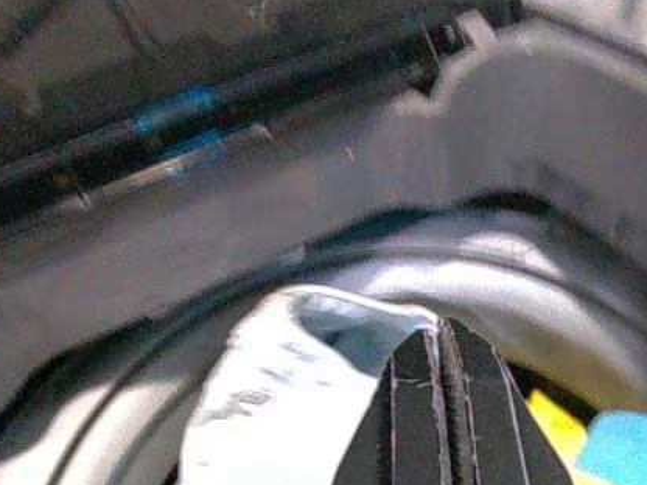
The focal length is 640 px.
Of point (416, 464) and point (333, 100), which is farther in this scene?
point (333, 100)

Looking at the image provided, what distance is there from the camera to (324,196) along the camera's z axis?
364 mm

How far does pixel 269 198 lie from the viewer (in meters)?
0.350

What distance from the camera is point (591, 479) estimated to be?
0.339 m

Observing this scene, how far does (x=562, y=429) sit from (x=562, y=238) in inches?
5.63

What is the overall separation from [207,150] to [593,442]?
0.279 metres

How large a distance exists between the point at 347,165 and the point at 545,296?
0.162 metres

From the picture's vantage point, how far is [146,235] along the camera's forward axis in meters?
0.332

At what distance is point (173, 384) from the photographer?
1.394 ft

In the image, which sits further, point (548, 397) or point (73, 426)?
point (548, 397)

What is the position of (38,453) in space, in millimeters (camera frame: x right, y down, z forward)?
(-163, 121, 366)

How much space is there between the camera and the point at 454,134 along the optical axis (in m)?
0.356

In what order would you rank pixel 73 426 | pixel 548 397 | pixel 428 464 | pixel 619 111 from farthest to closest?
pixel 548 397, pixel 73 426, pixel 619 111, pixel 428 464

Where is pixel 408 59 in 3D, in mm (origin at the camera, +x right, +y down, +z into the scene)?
(46, -100, 347)

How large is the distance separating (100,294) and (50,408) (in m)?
0.096

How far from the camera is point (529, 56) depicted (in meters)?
0.334

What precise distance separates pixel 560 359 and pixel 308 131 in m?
0.238

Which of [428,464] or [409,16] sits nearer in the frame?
[428,464]

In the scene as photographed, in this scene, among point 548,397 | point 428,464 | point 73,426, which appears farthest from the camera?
point 548,397

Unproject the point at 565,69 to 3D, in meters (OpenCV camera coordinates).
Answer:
(0.126, -0.090, 0.327)

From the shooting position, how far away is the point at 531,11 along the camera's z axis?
358 mm

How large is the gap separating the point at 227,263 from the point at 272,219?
3.6 cm

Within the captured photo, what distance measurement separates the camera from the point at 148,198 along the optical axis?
1.059 feet
